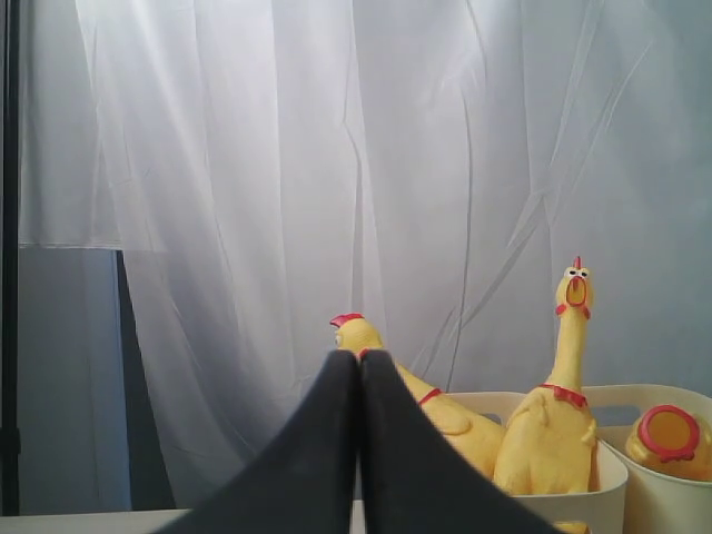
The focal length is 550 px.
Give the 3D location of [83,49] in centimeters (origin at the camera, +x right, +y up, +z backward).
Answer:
(-40.9, 29.1, -83.7)

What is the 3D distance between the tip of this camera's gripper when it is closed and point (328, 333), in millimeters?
747

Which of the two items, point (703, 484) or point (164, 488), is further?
point (164, 488)

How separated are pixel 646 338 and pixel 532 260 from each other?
0.216 m

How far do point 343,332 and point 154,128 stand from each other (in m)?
0.432

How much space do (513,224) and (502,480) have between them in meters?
0.423

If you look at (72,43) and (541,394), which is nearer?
(541,394)

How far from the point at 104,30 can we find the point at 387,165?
0.468 m

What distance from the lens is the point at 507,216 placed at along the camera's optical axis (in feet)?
2.759

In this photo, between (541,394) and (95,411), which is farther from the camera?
(95,411)

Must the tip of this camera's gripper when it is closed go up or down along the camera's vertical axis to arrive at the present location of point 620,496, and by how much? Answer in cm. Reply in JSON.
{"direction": "down", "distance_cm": 17.8}

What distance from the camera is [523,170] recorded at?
834mm

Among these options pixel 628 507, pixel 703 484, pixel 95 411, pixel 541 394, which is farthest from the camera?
pixel 95 411

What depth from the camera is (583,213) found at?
0.840 m

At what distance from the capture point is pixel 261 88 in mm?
820

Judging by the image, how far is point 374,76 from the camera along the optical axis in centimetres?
81.9

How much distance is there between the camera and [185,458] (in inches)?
37.70

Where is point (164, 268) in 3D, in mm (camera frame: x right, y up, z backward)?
(-310, -43, -896)

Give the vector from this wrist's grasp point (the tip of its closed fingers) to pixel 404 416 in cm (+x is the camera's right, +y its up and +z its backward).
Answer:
(0.6, 0.4, 3.2)

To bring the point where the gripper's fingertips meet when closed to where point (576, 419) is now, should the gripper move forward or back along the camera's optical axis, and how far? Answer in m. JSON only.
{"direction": "forward", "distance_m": 0.424}

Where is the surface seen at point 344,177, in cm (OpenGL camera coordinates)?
(-1.5, 9.8, -83.2)

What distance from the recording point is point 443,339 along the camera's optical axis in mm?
858

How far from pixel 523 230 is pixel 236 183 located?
0.445 m

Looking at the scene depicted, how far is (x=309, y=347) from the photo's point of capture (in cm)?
85.9

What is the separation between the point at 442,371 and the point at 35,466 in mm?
659

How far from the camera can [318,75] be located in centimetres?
81.8

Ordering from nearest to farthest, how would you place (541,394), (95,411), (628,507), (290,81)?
(628,507), (541,394), (290,81), (95,411)
